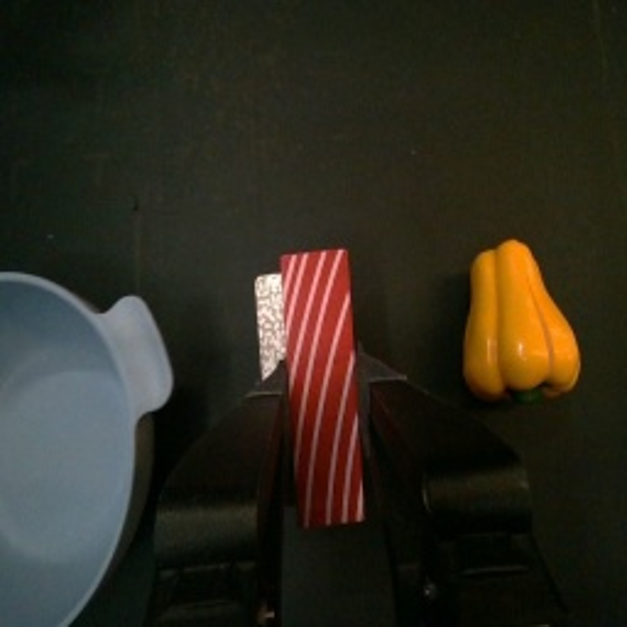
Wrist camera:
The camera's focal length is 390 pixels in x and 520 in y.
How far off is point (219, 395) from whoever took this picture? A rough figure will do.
About 0.18 m.

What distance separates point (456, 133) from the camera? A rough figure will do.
It's about 0.19 m away.

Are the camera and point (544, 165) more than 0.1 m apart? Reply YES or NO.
YES

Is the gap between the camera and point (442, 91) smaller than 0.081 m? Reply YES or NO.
NO

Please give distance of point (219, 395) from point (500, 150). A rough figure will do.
It comes to 0.17 m.

